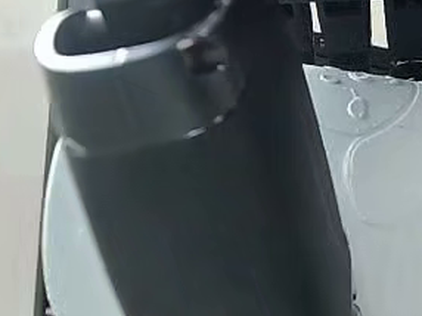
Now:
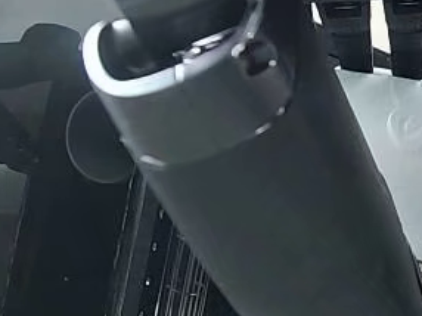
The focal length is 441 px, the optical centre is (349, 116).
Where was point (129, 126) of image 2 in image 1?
on the gripper
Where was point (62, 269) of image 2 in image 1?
hidden
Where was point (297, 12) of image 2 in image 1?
on the gripper
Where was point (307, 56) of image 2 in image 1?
on the gripper
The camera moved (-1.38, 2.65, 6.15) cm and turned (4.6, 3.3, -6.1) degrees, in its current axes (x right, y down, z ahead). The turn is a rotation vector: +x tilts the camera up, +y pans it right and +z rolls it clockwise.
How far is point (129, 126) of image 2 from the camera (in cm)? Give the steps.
In image 1: it moves with the camera, so can't triangulate
Estimated depth ≈ 5.5 cm
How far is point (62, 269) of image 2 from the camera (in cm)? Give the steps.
In image 1: hidden, so can't triangulate
Estimated depth ≈ 21.5 cm
